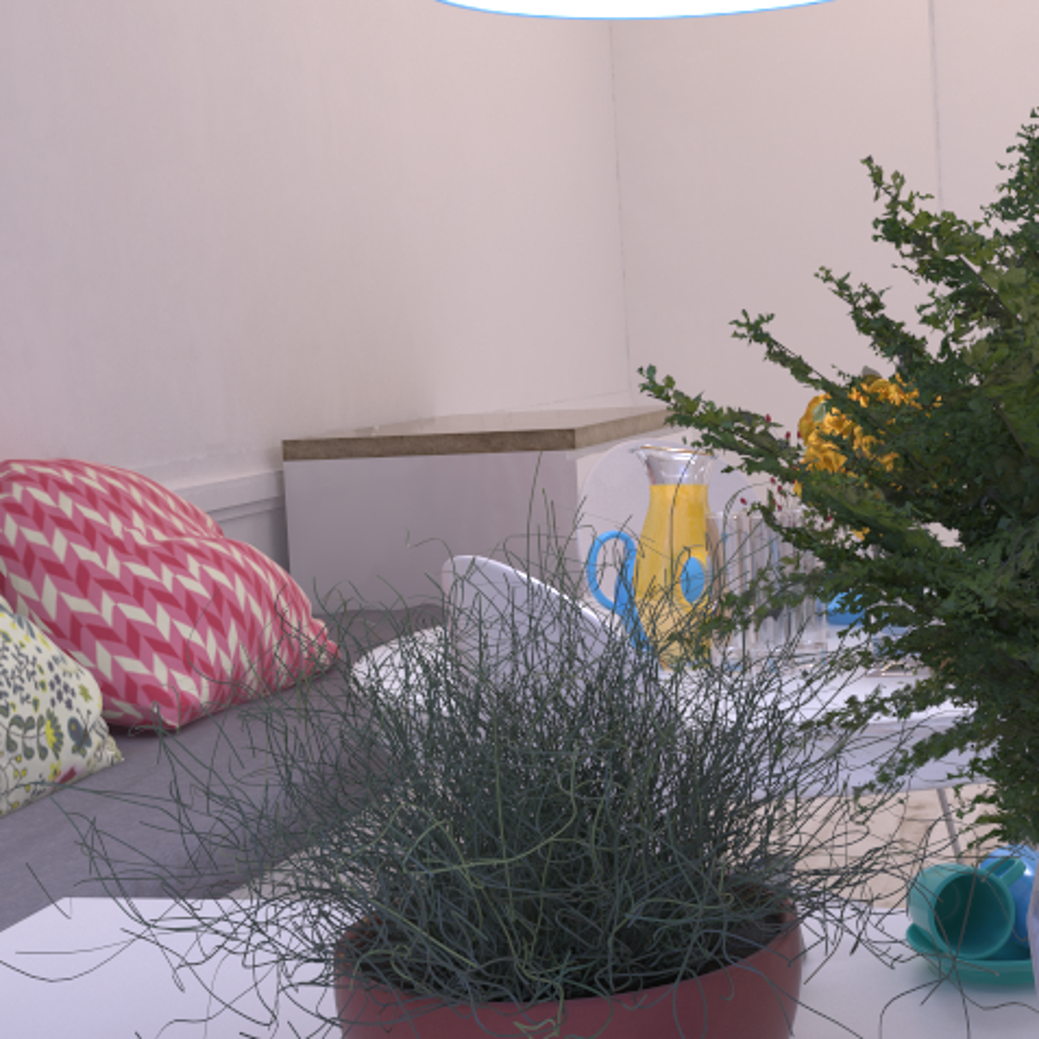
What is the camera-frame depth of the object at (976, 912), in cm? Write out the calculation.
Edge pixels: (908, 910), (1016, 910)
Actual size across the line of sight ≈ 6.7 cm
Apparent size = 1016 − 908 = 108 px
Focal length ≈ 1930 px
Distance = focal length × actual size ÷ apparent size = 1930 × 6.7 ÷ 108 = 119.7 cm
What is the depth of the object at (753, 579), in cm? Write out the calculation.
Edge pixels: (735, 496), (734, 671)
Actual size across the line of sight ≈ 20.4 cm
Apparent size = √((735 − 734)² + (671 − 496)²) = 175 px
Distance = focal length × actual size ÷ apparent size = 1930 × 20.4 ÷ 175 = 225.0 cm
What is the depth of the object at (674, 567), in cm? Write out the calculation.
Edge pixels: (678, 446), (671, 665)
Actual size across the line of sight ≈ 26.0 cm
Apparent size = √((678 − 671)² + (665 − 446)²) = 219 px
Distance = focal length × actual size ÷ apparent size = 1930 × 26.0 ÷ 219 = 229.1 cm
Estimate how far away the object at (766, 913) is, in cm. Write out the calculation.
Edge pixels: (763, 853), (763, 948)
Actual size across the line of sight ≈ 6.1 cm
Apparent size = 948 − 853 = 95 px
Distance = focal length × actual size ÷ apparent size = 1930 × 6.1 ÷ 95 = 123.9 cm
